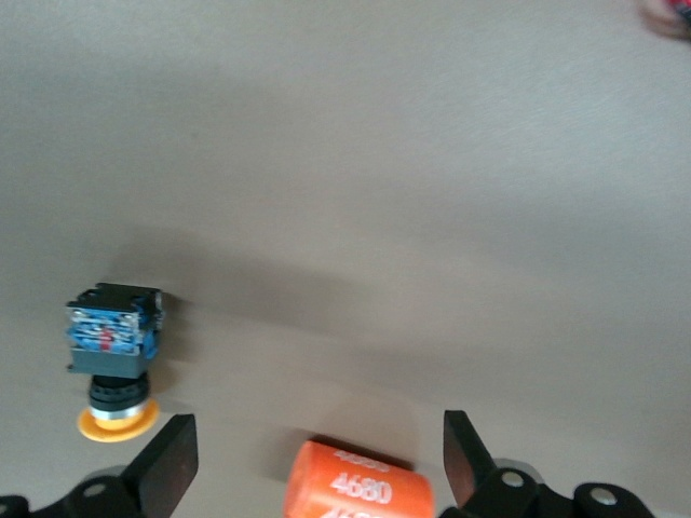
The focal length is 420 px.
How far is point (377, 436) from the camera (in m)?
0.27
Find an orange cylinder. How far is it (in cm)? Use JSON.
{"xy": [335, 482], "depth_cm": 23.7}
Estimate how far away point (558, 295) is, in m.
0.23
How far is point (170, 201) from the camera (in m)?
0.21
